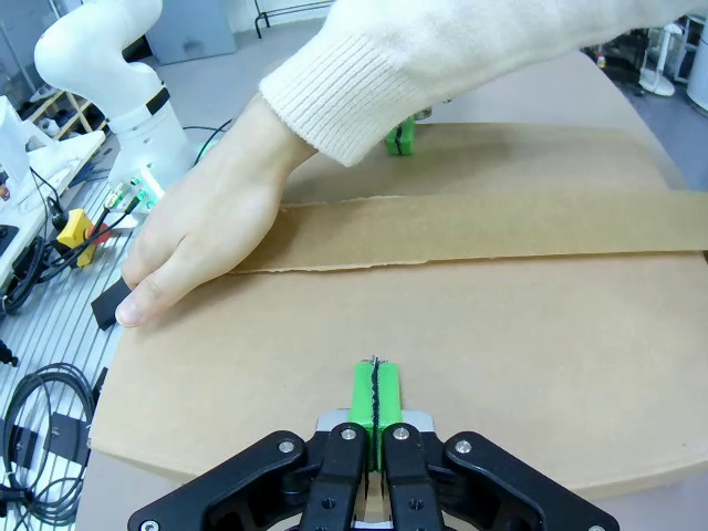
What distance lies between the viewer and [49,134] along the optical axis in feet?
6.795

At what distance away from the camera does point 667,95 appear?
2040mm

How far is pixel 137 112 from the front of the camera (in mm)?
524

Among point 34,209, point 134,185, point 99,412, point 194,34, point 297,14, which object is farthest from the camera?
point 297,14

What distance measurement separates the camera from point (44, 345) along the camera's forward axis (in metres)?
0.526

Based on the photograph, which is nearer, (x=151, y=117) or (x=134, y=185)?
(x=151, y=117)

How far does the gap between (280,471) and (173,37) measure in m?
4.003

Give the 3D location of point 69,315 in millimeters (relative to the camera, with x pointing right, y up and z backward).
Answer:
(-484, -69, -556)

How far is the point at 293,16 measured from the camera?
3.326 meters

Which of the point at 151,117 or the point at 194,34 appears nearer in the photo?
the point at 151,117

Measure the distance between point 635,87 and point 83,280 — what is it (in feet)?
10.266

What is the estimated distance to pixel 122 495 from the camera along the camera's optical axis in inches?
9.37

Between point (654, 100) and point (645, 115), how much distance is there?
32.8cm

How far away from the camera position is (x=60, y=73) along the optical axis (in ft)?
1.239

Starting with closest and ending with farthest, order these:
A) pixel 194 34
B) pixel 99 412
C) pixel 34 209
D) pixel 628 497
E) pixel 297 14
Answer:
pixel 628 497
pixel 99 412
pixel 34 209
pixel 194 34
pixel 297 14

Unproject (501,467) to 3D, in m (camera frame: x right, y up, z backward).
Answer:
(0.036, -0.047, -0.086)

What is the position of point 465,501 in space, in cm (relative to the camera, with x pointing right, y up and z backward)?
(3.0, -6.1, -9.3)

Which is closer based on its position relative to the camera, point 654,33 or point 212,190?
point 212,190

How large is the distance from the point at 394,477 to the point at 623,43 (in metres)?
2.919

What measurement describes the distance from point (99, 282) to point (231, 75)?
8.853 feet

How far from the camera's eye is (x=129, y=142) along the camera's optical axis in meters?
0.559

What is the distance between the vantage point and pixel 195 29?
290.1 cm

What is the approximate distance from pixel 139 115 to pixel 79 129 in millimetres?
2747
